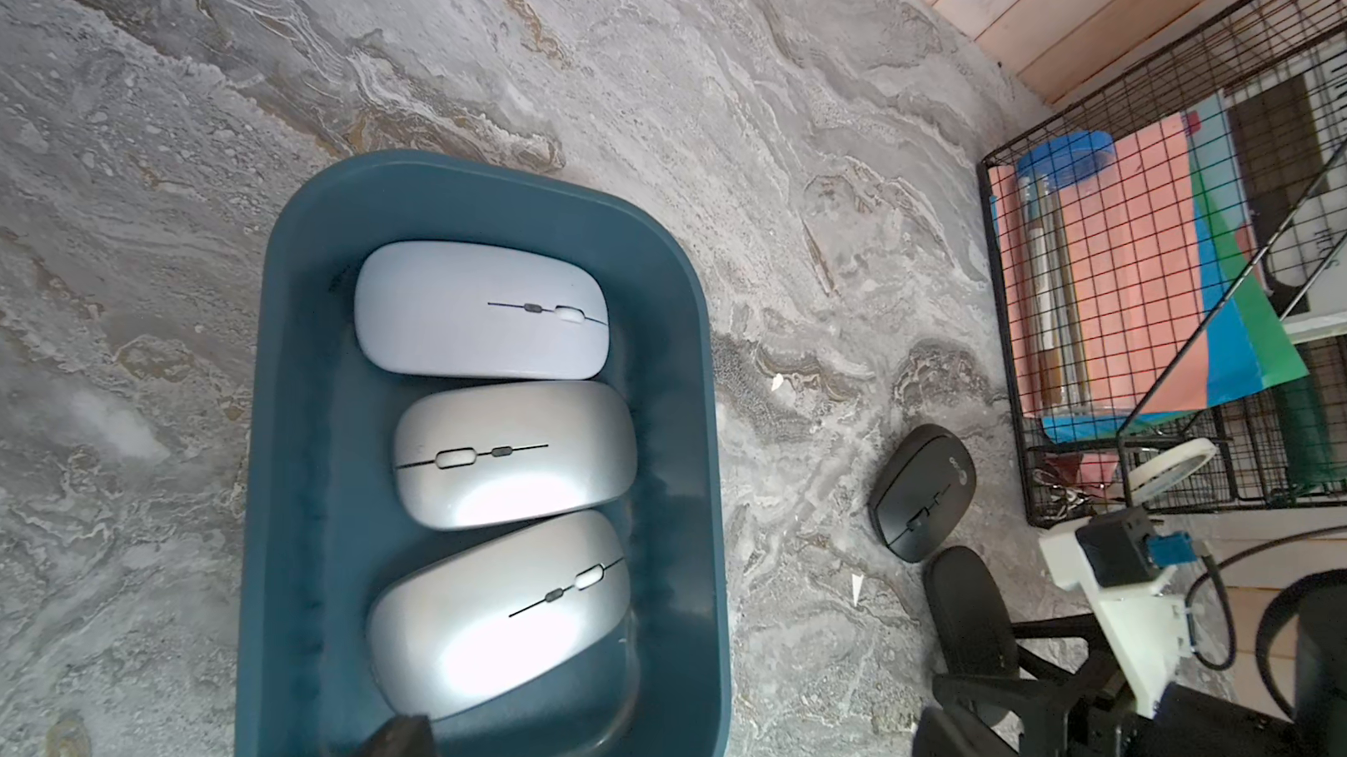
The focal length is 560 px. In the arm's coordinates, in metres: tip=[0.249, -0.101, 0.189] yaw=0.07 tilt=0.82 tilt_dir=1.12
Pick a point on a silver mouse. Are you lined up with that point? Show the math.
Silver mouse: at (469, 628)
Spot straight below the gripper: (494, 623)
Gap right in the picture ≈ -0.009 m
Gap up in the picture ≈ -0.001 m
Picture right, in the arm's axes = (cos(yaw), sin(yaw)) = (cos(0.07), sin(0.07)) = (0.998, 0.070)
Picture up, in the arm's axes = (-sin(yaw), cos(yaw)) = (-0.070, 0.998)
Move = gap right × picture right + gap up × picture up = -0.009 × (0.998, 0.070) + (-0.001) × (-0.070, 0.998) = (-0.009, -0.002) m
New position = tip + move = (0.249, -0.101) + (-0.009, -0.002) = (0.240, -0.103) m
Distance to move = √((-0.009)² + (-0.002)²) = 0.009 m
Lined up (within 0.02 m)? 0.009 < 0.02, so yes
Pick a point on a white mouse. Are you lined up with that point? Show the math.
White mouse: at (464, 309)
Spot straight below the gripper: (494, 623)
Gap right in the picture ≈ -0.021 m
Gap up in the picture ≈ 0.123 m
Picture right, in the arm's axes = (cos(yaw), sin(yaw)) = (cos(0.07), sin(0.07)) = (0.998, 0.070)
Picture up, in the arm's axes = (-sin(yaw), cos(yaw)) = (-0.070, 0.998)
Move = gap right × picture right + gap up × picture up = -0.021 × (0.998, 0.070) + 0.123 × (-0.070, 0.998) = (-0.030, 0.121) m
New position = tip + move = (0.249, -0.101) + (-0.030, 0.121) = (0.219, 0.020) m
Distance to move = √((-0.030)² + 0.121²) = 0.125 m
Lined up (within 0.02 m)? 0.125 ≥ 0.02, so no
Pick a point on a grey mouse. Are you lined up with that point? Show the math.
Grey mouse: at (919, 500)
Spot straight below the gripper: (494, 623)
Gap right in the picture ≈ 0.260 m
Gap up in the picture ≈ 0.055 m
Picture right, in the arm's axes = (cos(yaw), sin(yaw)) = (cos(0.07), sin(0.07)) = (0.998, 0.070)
Picture up, in the arm's axes = (-sin(yaw), cos(yaw)) = (-0.070, 0.998)
Move = gap right × picture right + gap up × picture up = 0.260 × (0.998, 0.070) + 0.055 × (-0.070, 0.998) = (0.256, 0.073) m
New position = tip + move = (0.249, -0.101) + (0.256, 0.073) = (0.505, -0.028) m
Distance to move = √(0.256² + 0.073²) = 0.266 m
Lined up (within 0.02 m)? 0.266 ≥ 0.02, so no
